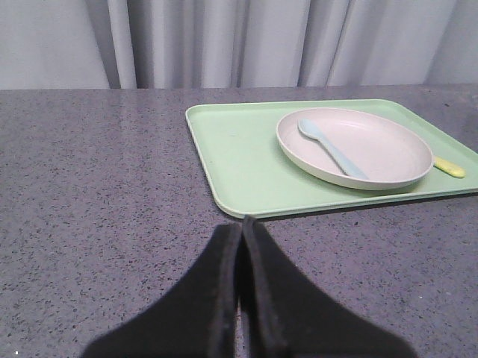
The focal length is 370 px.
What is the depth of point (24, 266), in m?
0.300
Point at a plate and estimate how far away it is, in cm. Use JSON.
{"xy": [392, 156], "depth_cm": 49.2}
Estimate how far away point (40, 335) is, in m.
0.253
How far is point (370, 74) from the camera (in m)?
0.769
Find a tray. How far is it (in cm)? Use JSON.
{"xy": [255, 180], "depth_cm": 42.9}
